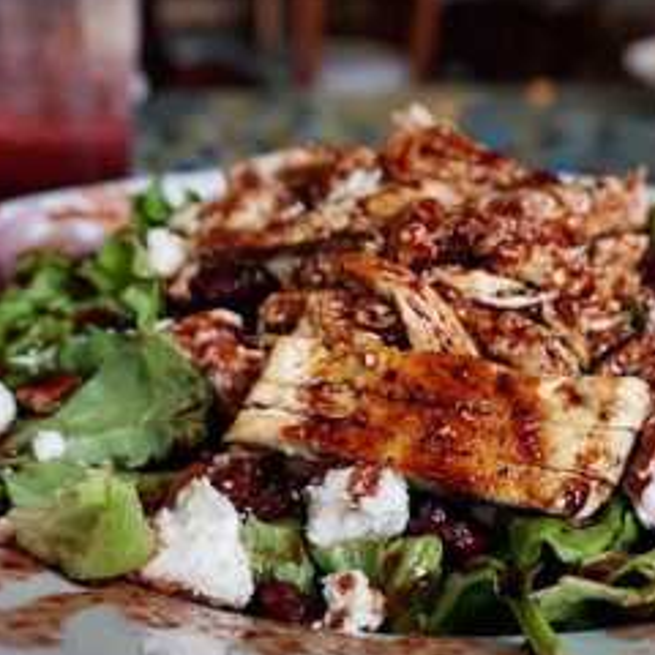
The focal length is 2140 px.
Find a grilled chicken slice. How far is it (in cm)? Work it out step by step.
Location: (451, 421)
Endpoints: (249, 394), (631, 443)
Apparent size = √((631 - 249)² + (443 - 394)²) = 385 px
Real size ≈ 8.5 cm
Depth = focal length · real size / apparent size = 2140 · 8.5 / 385 = 47.2 cm
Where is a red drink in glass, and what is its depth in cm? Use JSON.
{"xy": [36, 154], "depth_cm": 74.8}
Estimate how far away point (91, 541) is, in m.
0.450
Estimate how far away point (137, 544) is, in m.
0.449
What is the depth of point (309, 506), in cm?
46.9
